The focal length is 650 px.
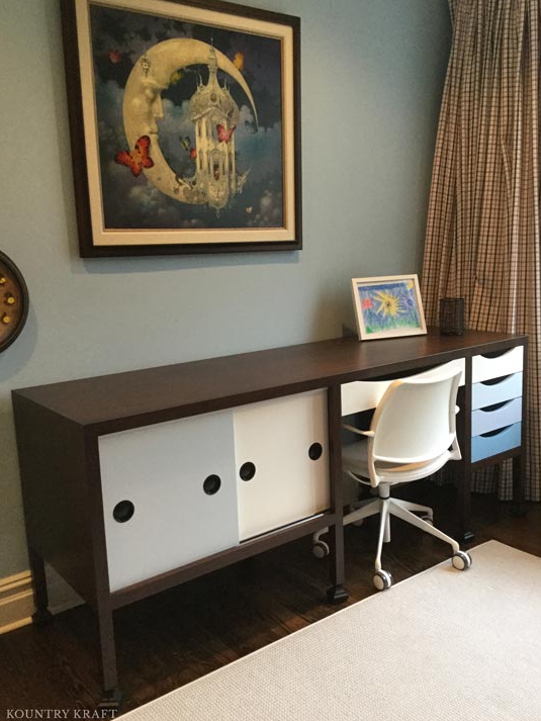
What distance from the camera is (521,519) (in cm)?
282

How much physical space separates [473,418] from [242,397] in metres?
1.16

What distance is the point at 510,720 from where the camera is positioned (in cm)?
163

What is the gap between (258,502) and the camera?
2.01 m

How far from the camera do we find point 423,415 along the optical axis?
2236 mm

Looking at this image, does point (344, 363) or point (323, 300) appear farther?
point (323, 300)

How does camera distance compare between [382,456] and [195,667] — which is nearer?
[195,667]

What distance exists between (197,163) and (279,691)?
5.62ft

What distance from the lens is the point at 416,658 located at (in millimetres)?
1880

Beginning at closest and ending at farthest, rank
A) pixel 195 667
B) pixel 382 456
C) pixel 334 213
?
1. pixel 195 667
2. pixel 382 456
3. pixel 334 213

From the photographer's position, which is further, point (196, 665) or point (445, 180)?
point (445, 180)

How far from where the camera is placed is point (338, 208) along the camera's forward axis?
2790 mm

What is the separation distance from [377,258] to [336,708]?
1.90 m

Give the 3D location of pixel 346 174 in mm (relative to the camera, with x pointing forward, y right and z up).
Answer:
(2795, 325, 796)

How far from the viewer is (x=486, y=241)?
296 cm

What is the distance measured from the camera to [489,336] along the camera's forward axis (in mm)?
2771

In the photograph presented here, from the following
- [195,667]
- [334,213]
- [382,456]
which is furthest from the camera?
[334,213]

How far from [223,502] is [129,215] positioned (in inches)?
39.4

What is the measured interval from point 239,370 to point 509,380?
3.96 ft

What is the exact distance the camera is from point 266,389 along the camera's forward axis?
76.1 inches

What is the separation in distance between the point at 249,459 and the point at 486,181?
1.79 metres

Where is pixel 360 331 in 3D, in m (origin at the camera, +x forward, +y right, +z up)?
(2.70, 0.37, 0.12)

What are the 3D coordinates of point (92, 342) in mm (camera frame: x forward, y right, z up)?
(2186, -594, 61)
